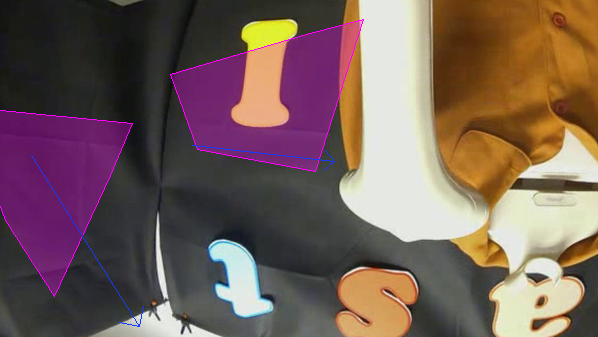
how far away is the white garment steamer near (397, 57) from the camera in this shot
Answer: Roughly 114 millimeters
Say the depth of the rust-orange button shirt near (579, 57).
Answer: Roughly 224 millimeters
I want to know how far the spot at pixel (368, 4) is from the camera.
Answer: Roughly 110 millimeters
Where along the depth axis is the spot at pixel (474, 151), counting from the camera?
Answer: Roughly 284 millimeters
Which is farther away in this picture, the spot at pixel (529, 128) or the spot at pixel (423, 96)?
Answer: The spot at pixel (529, 128)
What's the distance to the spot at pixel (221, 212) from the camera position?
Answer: Roughly 955 millimeters
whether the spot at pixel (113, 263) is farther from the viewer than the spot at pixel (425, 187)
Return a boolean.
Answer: True
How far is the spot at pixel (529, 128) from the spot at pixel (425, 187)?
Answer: Roughly 201 millimeters
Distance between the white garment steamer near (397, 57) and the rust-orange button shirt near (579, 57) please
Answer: Roughly 254 millimeters
